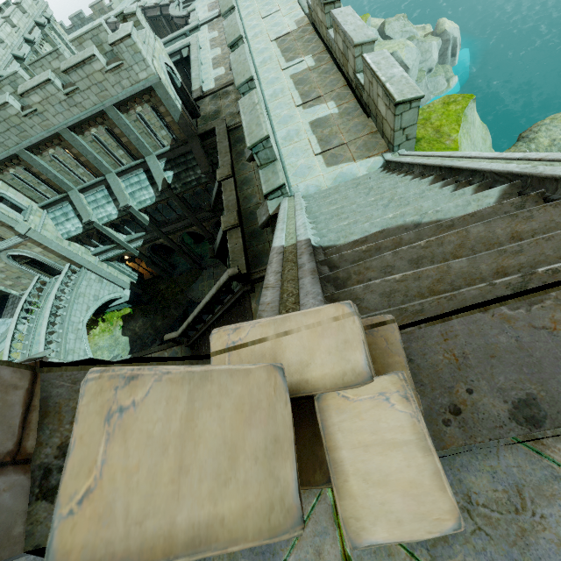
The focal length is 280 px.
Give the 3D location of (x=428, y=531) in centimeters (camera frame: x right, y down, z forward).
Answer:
(44, 75, 84)

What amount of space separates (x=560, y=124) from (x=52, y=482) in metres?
17.1

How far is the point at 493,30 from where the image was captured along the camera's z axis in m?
46.1

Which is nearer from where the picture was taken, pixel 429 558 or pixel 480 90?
pixel 429 558

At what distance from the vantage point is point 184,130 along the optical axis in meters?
17.5

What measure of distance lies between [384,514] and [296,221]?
4085 millimetres

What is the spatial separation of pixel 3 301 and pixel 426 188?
146ft

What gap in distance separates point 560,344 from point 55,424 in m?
2.17

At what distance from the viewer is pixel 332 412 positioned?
1.06m

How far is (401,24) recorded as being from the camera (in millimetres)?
32750

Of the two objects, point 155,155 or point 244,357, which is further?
point 155,155

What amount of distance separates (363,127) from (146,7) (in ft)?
152

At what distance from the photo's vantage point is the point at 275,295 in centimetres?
240

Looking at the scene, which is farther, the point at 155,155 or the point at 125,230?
the point at 125,230

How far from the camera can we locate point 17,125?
51.6 feet

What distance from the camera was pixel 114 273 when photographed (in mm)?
25656

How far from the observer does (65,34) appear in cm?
2980

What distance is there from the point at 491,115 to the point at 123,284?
56221mm

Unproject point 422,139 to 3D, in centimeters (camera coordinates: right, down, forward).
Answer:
(389, -384, 766)

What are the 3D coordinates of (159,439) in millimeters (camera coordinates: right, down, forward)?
(-363, 480, 846)

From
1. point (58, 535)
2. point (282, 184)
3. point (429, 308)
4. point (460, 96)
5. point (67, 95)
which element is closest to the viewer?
point (58, 535)

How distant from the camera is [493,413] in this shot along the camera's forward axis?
4.05 ft

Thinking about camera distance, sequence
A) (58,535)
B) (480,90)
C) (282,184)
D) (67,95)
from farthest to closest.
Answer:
1. (480,90)
2. (67,95)
3. (282,184)
4. (58,535)
